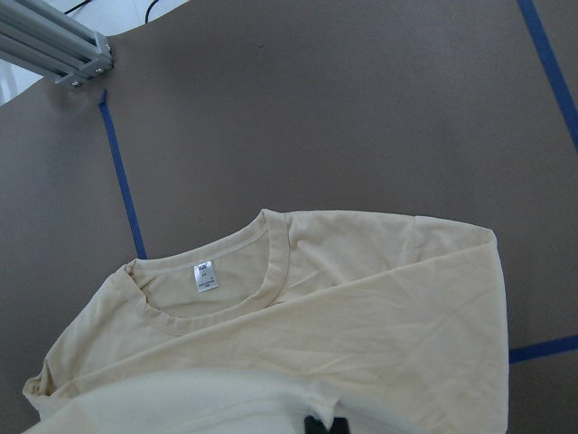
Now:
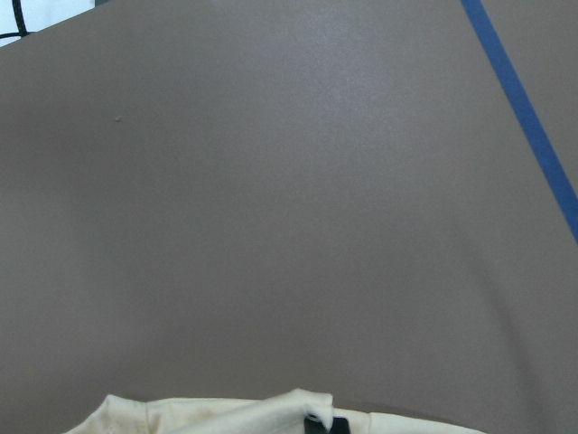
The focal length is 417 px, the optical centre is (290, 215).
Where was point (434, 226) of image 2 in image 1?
[464, 103]
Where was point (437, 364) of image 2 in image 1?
[459, 188]
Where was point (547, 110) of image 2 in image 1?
[550, 20]
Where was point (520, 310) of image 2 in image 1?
[517, 154]
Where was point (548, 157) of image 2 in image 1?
[547, 53]
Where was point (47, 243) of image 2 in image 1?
[222, 125]
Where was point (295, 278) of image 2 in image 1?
[372, 140]
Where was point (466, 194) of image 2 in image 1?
[487, 81]
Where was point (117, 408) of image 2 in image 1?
[269, 214]
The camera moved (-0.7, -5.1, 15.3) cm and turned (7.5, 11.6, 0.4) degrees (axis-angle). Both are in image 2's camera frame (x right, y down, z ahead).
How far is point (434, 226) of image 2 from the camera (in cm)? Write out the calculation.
Match in image 1: (464, 103)
Lens distortion: small
Corrected for the turn = (464, 103) rotated by (-7.5, -11.6, -0.4) degrees = (368, 164)
Shift in x = 368 - 434 = -66 px
Pixels from centre = 368 - 290 = 78 px
Depth = (focal length * move right - pixels from centre * move ahead) / shift = (417 * (-0.7) - 78 * 15.3) / (-66) = (-291.9 - 1193.4) / (-66) = -1485.3 / (-66) = 22.5 cm
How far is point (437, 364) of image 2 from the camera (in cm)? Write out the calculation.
Match in image 1: (459, 188)
Lens distortion: small
Corrected for the turn = (459, 188) rotated by (-7.5, -11.6, -0.4) degrees = (367, 242)
Shift in y = 242 - 364 = -122 px
Pixels from centre = 242 - 215 = 27 px
Depth = (focal length * move down - pixels from centre * move ahead) / shift = (417 * (-5.1) - 27 * 15.3) / (-122) = (-2126.7 - 413.1) / (-122) = -2539.8 / (-122) = 20.8 cm
